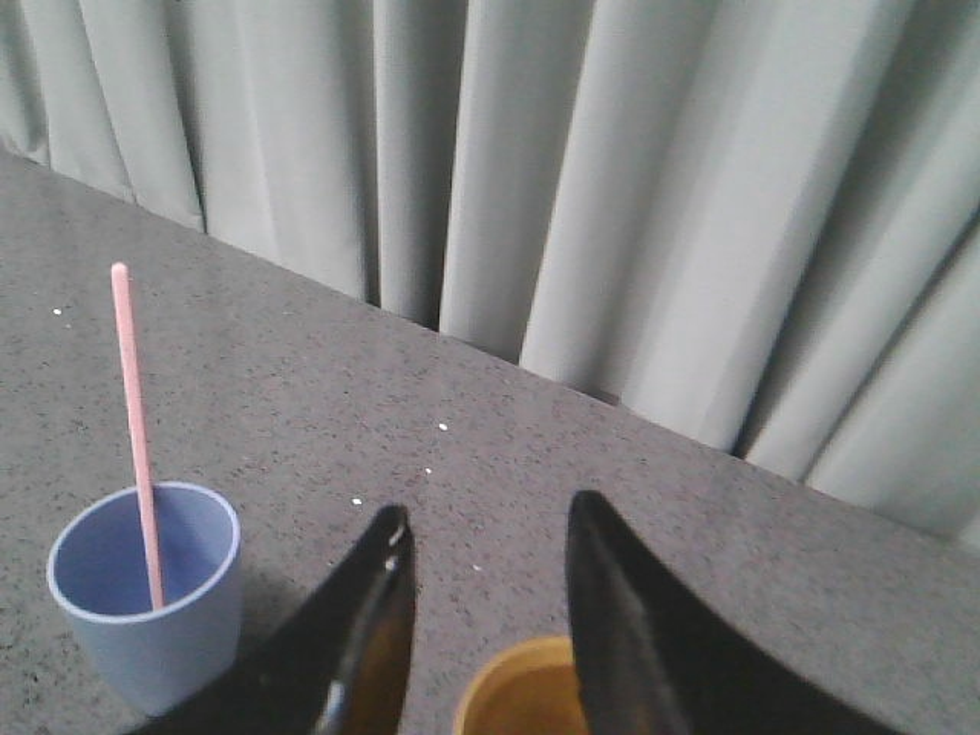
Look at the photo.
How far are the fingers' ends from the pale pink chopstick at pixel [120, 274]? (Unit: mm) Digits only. 271
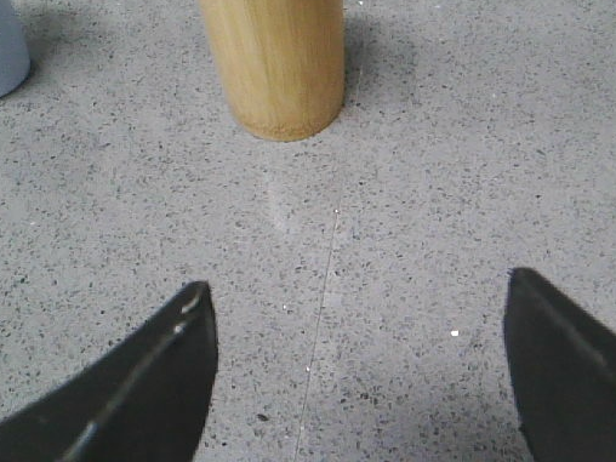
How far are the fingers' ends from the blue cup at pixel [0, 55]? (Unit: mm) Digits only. 358
